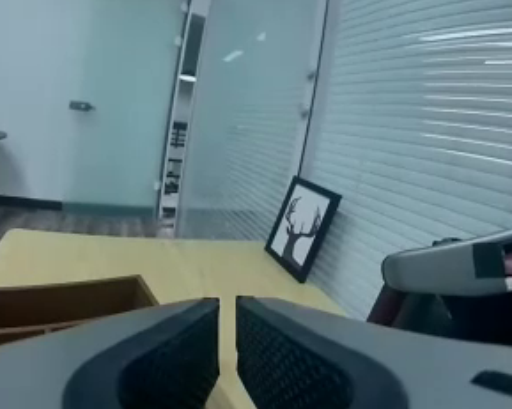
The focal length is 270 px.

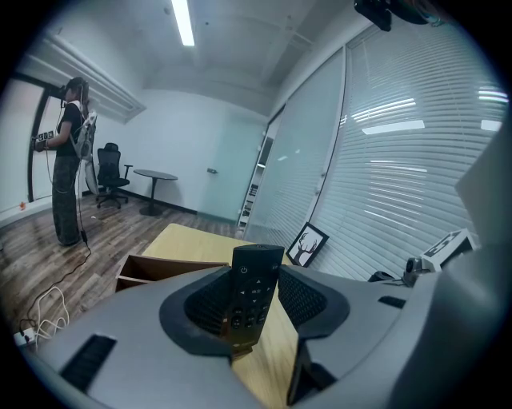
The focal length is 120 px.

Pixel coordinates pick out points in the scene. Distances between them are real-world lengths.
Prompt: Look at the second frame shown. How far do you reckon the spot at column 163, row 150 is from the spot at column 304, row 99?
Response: I get 265.0 centimeters.

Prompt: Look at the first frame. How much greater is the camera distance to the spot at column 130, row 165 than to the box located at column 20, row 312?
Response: Roughly 218.6 centimeters farther from the camera.

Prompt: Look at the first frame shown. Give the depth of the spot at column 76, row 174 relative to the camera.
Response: 216.3 centimeters, roughly.

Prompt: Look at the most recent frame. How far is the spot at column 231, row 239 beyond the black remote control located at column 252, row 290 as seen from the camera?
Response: About 47.8 centimeters further away.

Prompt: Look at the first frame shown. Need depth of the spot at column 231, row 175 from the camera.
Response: Looks like 103.5 centimeters.

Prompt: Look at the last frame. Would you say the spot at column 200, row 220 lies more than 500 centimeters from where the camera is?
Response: No

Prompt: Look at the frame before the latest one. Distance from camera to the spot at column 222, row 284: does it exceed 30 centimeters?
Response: Yes

